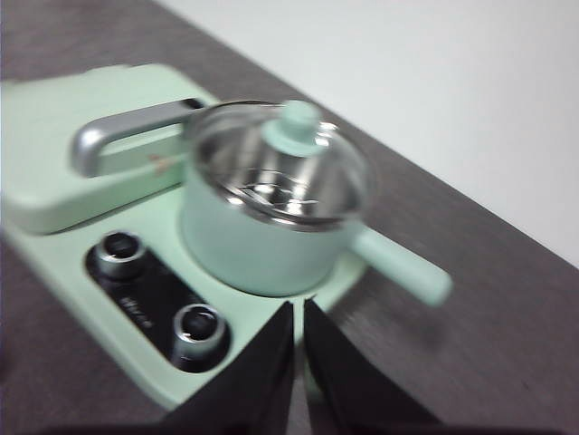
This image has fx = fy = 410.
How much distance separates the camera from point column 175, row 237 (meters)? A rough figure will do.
0.35 m, roughly.
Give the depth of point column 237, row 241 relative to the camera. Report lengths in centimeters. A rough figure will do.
Approximately 30 cm.
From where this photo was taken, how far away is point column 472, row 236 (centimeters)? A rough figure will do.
Point column 472, row 236 sits about 59 cm away.
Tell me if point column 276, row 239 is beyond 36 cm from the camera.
No.
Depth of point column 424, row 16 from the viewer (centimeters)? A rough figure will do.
61 cm.
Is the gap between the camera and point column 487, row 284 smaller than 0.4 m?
No.
